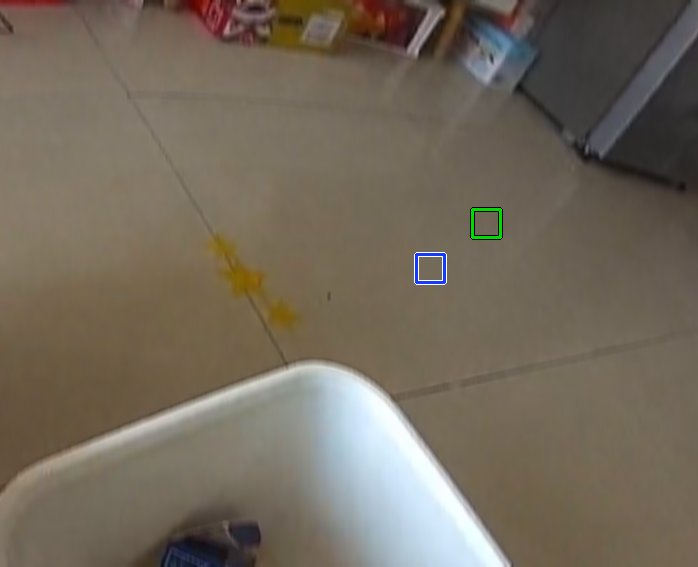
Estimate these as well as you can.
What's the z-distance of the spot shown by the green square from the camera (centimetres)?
115.5 cm
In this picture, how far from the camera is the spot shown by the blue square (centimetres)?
96.3 cm
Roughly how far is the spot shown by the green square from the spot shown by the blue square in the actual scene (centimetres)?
24.3 cm
